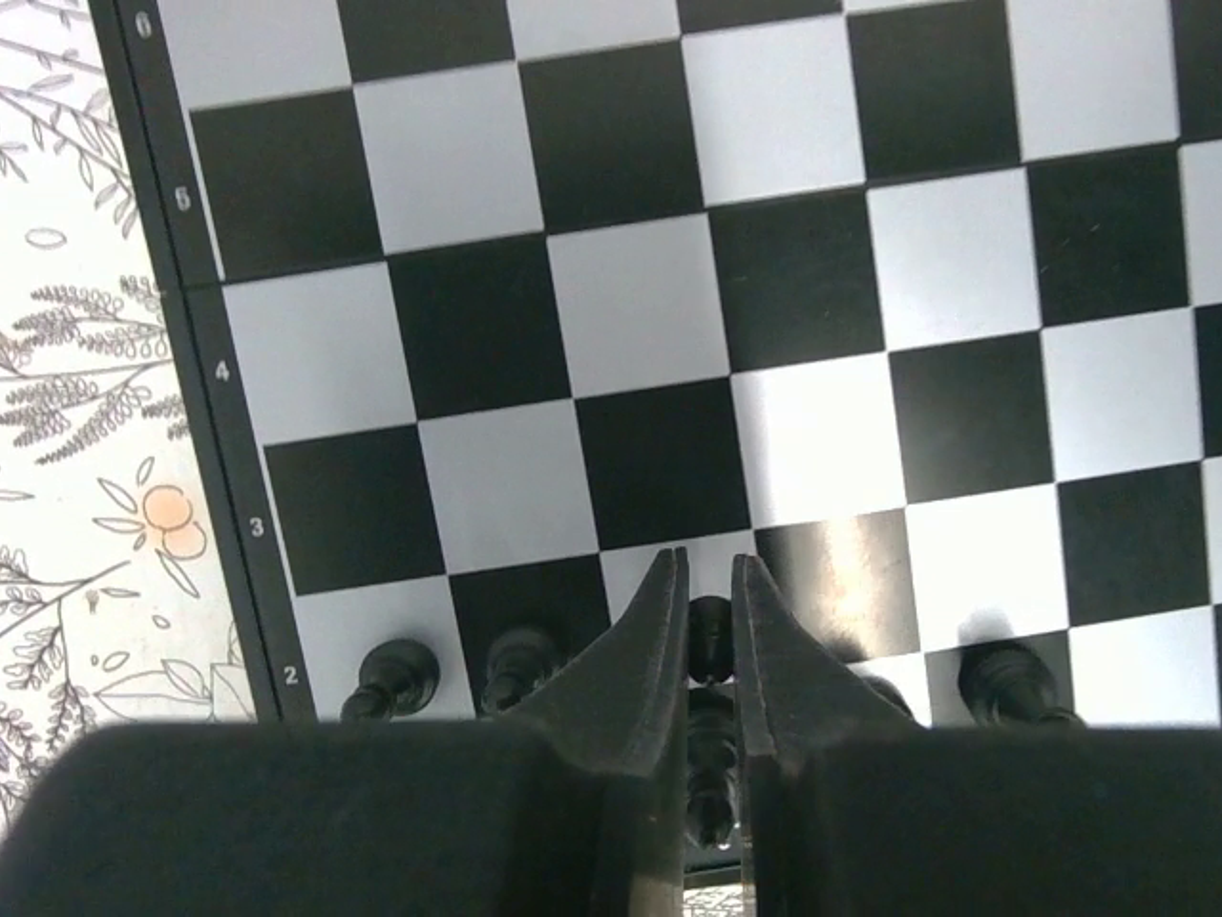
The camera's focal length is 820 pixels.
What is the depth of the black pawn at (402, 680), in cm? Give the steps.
True size ≈ 1.5 cm
Opposite edges: (359, 680), (438, 680)
Size in pixels = 438 - 359 = 79 px
Distance = focal length * true size / size in pixels = 820 * 1.5 / 79 = 15.6 cm
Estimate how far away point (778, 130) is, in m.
0.159
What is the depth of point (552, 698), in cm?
8.3
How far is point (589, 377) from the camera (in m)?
0.163
